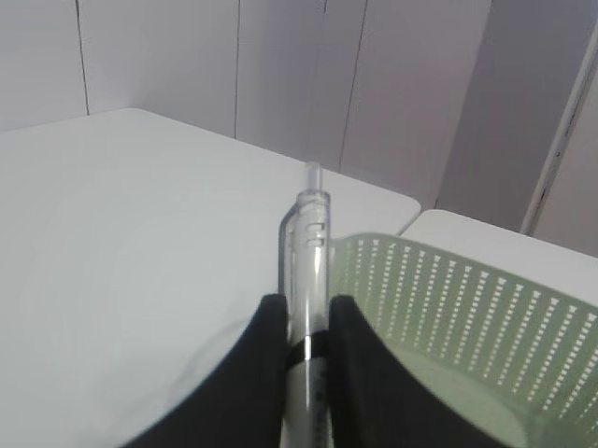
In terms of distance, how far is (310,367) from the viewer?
101mm

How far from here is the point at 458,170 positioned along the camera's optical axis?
155.9 centimetres

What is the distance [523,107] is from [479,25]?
30.7cm

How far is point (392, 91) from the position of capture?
5.290 feet

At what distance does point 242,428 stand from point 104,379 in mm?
298

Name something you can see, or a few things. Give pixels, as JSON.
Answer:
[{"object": "clear plastic pen", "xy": [306, 271]}]

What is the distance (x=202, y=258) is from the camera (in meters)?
0.463

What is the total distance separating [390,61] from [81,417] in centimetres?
150.3

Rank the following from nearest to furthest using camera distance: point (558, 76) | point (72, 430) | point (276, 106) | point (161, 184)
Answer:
1. point (72, 430)
2. point (161, 184)
3. point (558, 76)
4. point (276, 106)

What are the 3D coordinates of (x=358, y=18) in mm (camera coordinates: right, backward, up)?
(200, -1577, 650)

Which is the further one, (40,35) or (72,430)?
(40,35)

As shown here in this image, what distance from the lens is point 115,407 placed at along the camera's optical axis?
0.990ft

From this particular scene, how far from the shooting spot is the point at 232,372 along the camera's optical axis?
82 millimetres

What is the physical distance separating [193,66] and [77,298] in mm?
751

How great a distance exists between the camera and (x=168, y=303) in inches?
15.60

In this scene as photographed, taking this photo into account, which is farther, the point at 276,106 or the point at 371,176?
the point at 371,176

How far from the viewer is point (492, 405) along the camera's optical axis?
1.081 ft

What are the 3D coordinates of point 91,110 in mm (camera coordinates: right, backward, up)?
(-383, -850, 180)
